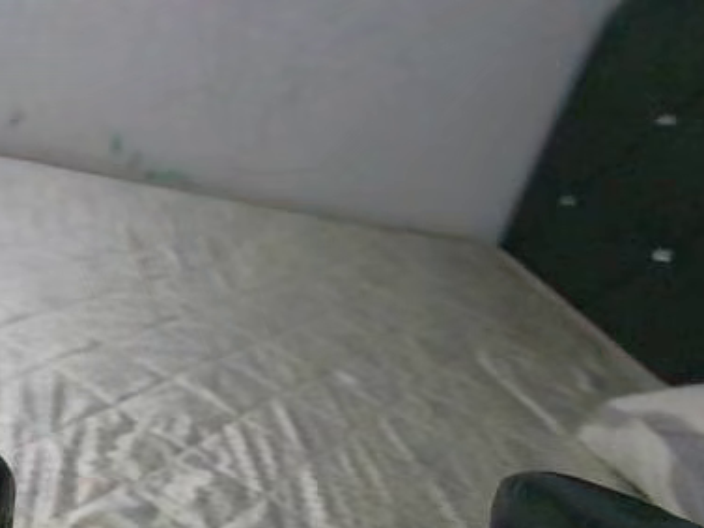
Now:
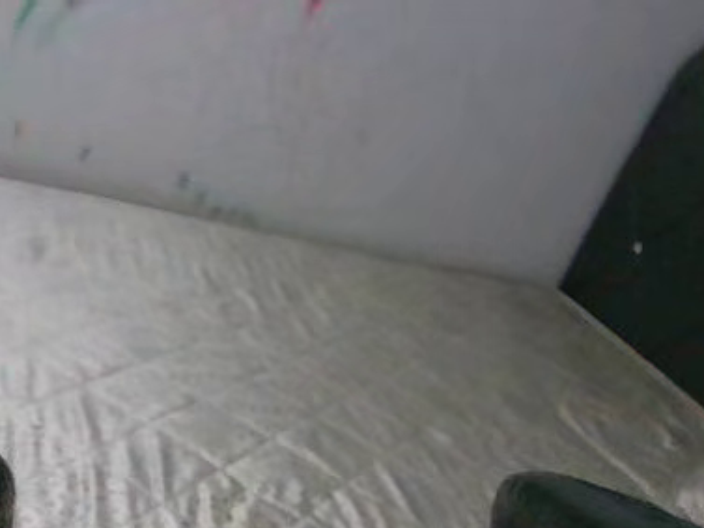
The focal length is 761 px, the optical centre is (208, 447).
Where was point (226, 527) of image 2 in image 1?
[109, 455]
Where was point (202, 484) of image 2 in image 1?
[91, 418]
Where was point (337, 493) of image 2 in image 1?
[227, 427]
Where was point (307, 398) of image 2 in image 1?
[213, 343]
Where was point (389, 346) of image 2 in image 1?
[309, 297]
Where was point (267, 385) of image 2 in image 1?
[175, 331]
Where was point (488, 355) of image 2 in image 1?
[411, 305]
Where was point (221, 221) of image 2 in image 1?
[157, 184]
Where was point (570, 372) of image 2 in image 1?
[495, 321]
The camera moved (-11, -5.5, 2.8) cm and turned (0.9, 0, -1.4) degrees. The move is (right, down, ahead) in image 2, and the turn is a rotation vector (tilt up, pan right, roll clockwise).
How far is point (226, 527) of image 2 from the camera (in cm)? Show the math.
Same point in image 1: (109, 455)
Lens distortion: small
Without the rotation = (109, 455) rotated by (-0.9, 0, 1.4) degrees = (109, 465)
Disparity in x = 109 - 226 = -117 px
Pixels from centre = 109 - 208 = -99 px
Depth = (focal length · move right - pixels from centre · move ahead) / disparity = (761 · (-11) - (-99) · 2.8) / (-117) = (-8371 - (-277.2)) / (-117) = -8093.8 / (-117) = 69.2 cm
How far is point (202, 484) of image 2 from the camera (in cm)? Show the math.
Same point in image 1: (91, 418)
Lens distortion: small
Without the rotation = (91, 418) rotated by (-0.9, 0, 1.4) degrees = (92, 427)
Disparity in x = 92 - 202 = -110 px
Pixels from centre = 92 - 208 = -116 px
Depth = (focal length · move right - pixels from centre · move ahead) / disparity = (761 · (-11) - (-116) · 2.8) / (-110) = (-8371 - (-324.8)) / (-110) = -8046.2 / (-110) = 73.1 cm
